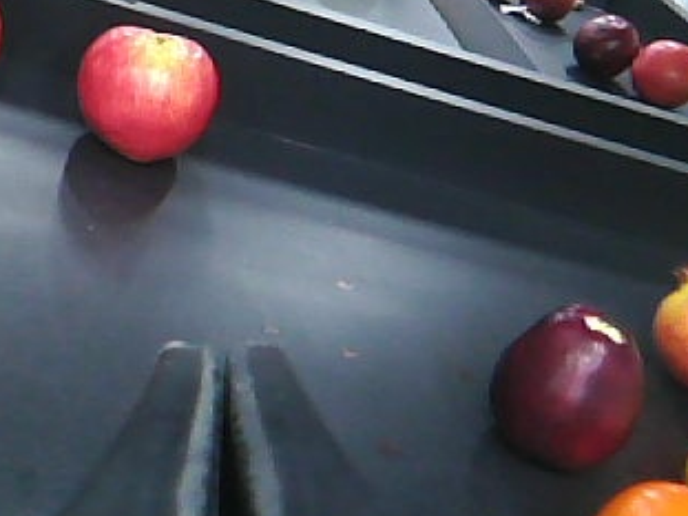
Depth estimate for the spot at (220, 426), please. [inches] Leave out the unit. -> 3.9
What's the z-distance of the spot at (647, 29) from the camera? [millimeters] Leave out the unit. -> 1591
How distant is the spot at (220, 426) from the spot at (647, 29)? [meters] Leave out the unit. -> 1.591
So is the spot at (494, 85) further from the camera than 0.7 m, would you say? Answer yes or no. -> yes
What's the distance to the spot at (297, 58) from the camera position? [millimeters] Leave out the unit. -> 857
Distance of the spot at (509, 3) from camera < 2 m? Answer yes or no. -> yes
